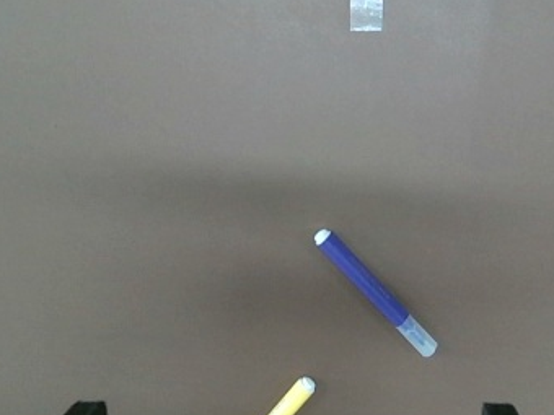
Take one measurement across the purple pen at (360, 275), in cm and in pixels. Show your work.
True span: about 13.6 cm
Opposite edges: (318, 231), (434, 352)
Span in the image = sqrt((434 - 318)^2 + (352 - 231)^2) = 168 px
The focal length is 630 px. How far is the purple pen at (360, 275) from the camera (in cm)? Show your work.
Distance = focal length * true span / span in the image = 630 * 13.6 / 168 = 51.0 cm
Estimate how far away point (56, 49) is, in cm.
47.2
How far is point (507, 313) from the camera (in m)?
0.503
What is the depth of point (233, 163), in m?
0.485
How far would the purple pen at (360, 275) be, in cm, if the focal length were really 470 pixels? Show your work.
Distance = focal length * true span / span in the image = 470 * 13.6 / 168 = 38.0 cm
